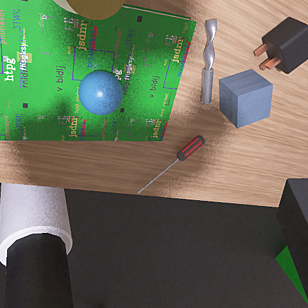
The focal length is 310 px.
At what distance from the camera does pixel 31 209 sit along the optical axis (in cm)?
40.4

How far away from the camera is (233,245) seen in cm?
221.9

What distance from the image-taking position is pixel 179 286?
2318 millimetres

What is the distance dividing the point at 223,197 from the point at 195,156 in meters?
0.122

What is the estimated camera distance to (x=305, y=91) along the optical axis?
419mm

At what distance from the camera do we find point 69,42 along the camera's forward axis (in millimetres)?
267

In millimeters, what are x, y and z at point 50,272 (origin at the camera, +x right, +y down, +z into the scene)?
(-116, 133, 350)

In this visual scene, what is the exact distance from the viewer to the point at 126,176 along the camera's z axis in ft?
1.331

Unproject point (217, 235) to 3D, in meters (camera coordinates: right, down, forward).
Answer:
(0.431, 0.548, 2.053)

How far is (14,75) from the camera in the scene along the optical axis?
269 mm

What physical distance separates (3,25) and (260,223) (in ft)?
7.169

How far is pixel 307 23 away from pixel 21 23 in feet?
1.005

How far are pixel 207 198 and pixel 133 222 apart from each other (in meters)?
1.236

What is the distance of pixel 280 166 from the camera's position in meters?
0.508

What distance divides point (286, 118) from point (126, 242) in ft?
4.840

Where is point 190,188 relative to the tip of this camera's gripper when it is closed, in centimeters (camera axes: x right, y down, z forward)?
(6.2, 3.9, 37.4)

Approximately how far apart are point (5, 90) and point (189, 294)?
2.536 m

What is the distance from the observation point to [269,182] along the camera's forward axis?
525 mm

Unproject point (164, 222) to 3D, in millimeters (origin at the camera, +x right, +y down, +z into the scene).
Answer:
(62, 398, 1770)
